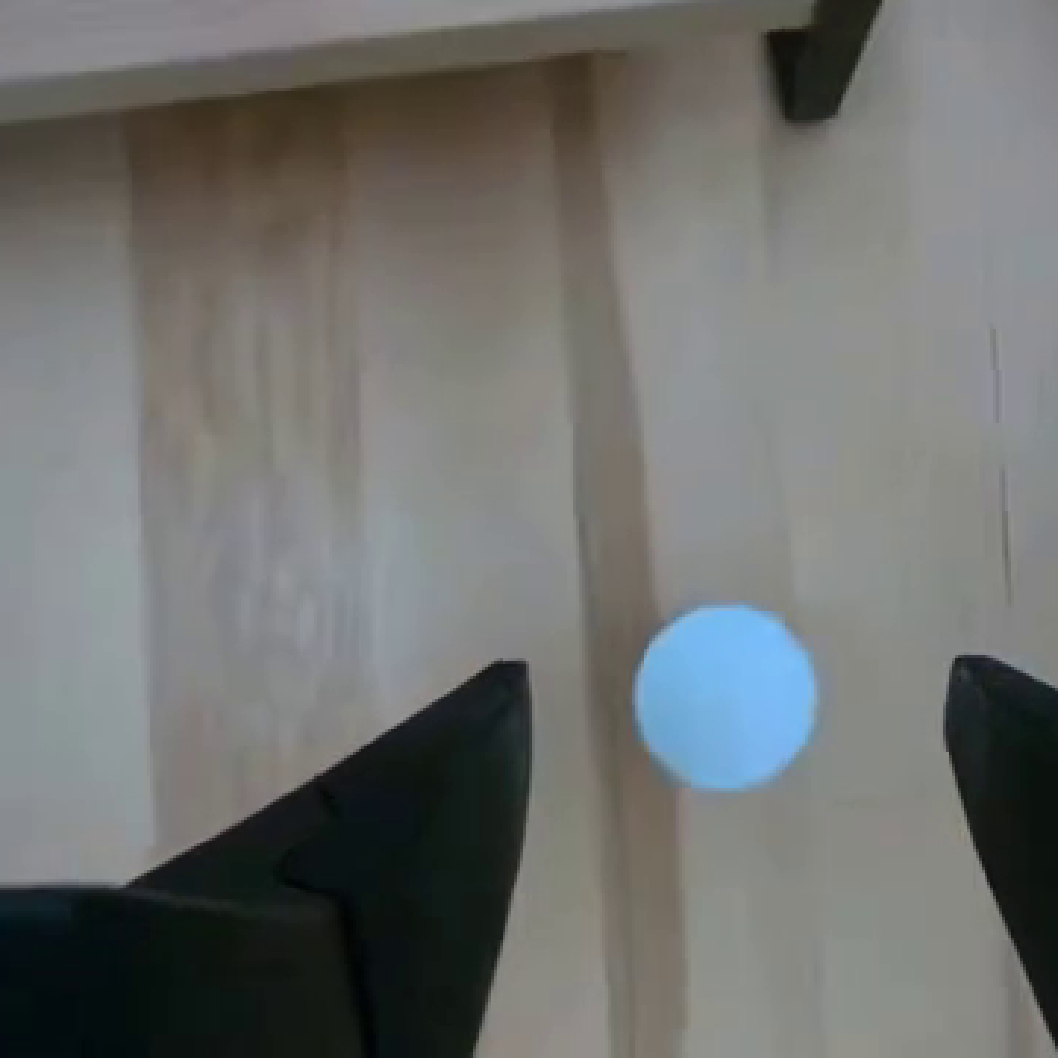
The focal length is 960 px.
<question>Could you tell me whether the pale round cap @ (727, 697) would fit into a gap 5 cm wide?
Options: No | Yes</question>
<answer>Yes</answer>
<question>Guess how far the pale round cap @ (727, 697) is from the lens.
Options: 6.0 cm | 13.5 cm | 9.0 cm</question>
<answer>13.5 cm</answer>
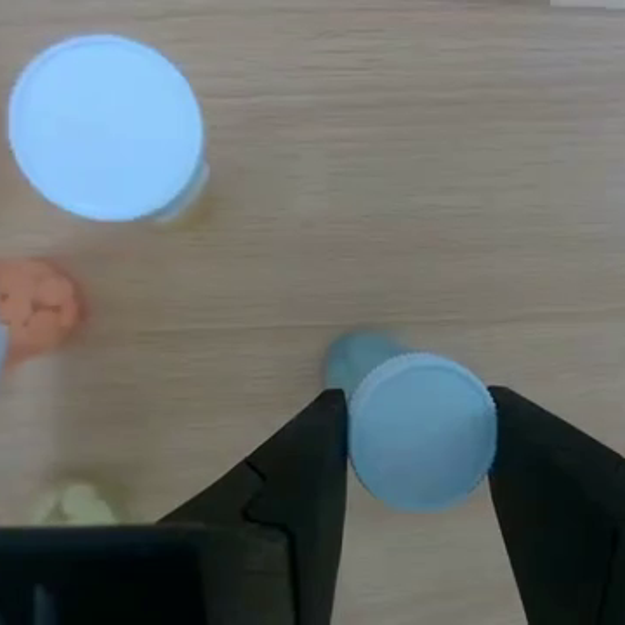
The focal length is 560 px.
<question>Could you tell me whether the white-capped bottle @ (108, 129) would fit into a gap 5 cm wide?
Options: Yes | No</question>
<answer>Yes</answer>
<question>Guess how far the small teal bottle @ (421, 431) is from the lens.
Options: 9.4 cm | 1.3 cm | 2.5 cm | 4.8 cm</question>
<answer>9.4 cm</answer>
